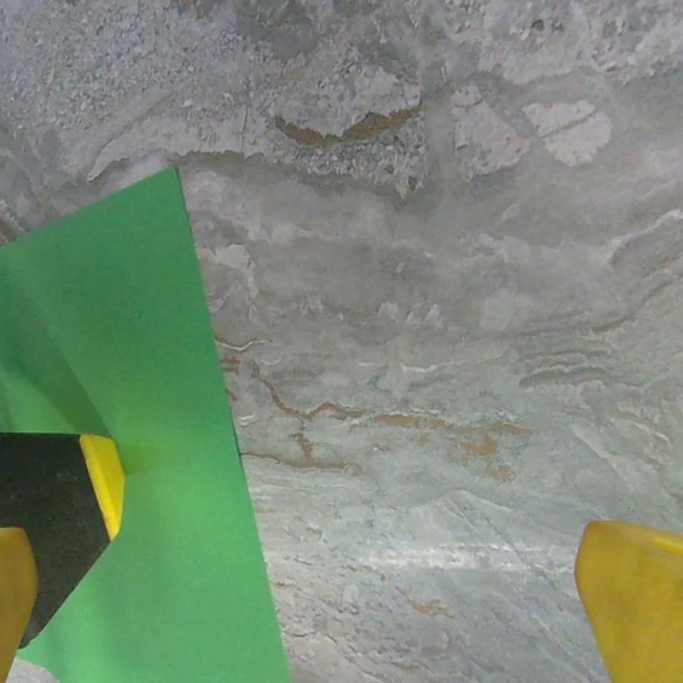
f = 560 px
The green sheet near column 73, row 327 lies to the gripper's left.
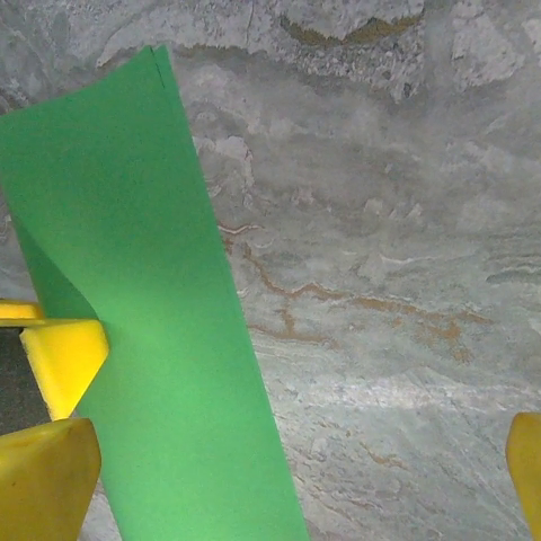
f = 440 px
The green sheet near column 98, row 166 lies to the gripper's left.
